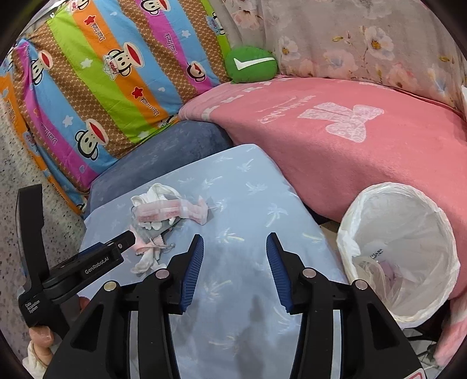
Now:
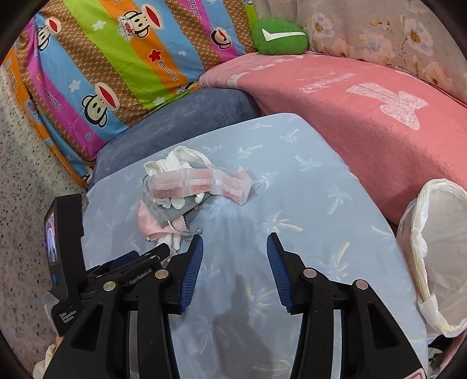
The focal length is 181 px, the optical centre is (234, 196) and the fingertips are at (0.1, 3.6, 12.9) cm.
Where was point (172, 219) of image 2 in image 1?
[153, 237]
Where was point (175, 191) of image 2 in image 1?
[153, 216]
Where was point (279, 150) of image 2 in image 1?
[234, 180]
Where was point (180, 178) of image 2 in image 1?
[156, 208]
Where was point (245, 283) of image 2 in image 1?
[203, 280]
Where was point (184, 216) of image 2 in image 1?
[162, 235]
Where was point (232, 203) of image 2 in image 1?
[196, 224]
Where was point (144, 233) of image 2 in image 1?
[133, 249]
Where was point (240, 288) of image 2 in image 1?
[200, 283]
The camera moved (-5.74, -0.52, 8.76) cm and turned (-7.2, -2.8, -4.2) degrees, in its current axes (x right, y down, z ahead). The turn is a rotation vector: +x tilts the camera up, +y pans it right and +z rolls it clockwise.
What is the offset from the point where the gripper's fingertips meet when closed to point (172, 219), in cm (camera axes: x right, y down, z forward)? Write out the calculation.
Match in image 1: (153, 237)
Lens distortion: too large to triangulate
Depth by eye: about 24.3 cm
Right of the camera: about -8.7 cm
Down from the camera: about 3.3 cm
From the fingertips = (right, down, depth) - fingertips = (-8.7, 3.3, 24.3) - (0.1, 3.6, 12.9) = (-8.8, -0.3, 11.4) cm
Between the fingers? no
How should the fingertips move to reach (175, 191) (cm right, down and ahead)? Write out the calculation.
Match in image 1: (153, 216)
Lens distortion: too large to triangulate
Depth by eye: about 23.6 cm
Right of the camera: about -8.1 cm
Down from the camera: about -0.7 cm
From the fingertips = (right, down, depth) - fingertips = (-8.1, -0.7, 23.6) - (0.1, 3.6, 12.9) = (-8.2, -4.3, 10.7) cm
Between the fingers? no
